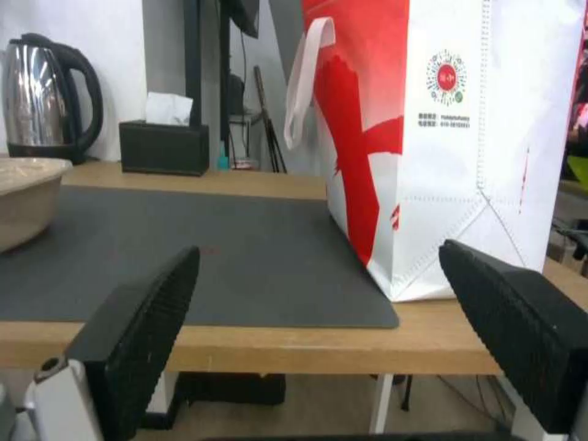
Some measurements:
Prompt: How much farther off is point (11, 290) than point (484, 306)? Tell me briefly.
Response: Something like 21.2 centimeters.

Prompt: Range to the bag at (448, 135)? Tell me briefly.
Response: Depth: 30.9 centimeters.

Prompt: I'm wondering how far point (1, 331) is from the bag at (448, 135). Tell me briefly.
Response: Around 43.9 centimeters.

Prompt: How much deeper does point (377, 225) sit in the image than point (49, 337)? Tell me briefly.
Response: It's 9.1 centimeters farther away.

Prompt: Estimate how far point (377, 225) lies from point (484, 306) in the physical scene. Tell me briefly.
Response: About 24.9 centimeters.

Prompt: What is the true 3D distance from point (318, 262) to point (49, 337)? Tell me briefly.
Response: That's roughly 29.2 centimeters.

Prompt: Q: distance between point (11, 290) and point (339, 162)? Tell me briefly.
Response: It's about 37.4 centimeters.

